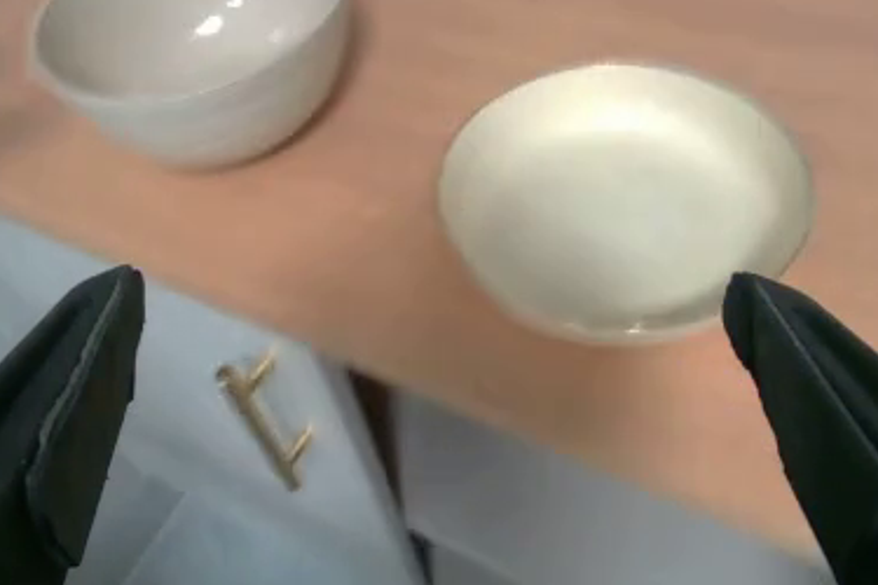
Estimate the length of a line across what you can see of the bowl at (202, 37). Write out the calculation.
Actual size ≈ 14.3 cm
Edge pixels: (33, 37), (347, 37)
Apparent size = 347 - 33 = 314 px
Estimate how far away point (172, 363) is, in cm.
51.0
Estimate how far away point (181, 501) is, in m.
1.120
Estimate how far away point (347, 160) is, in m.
0.359
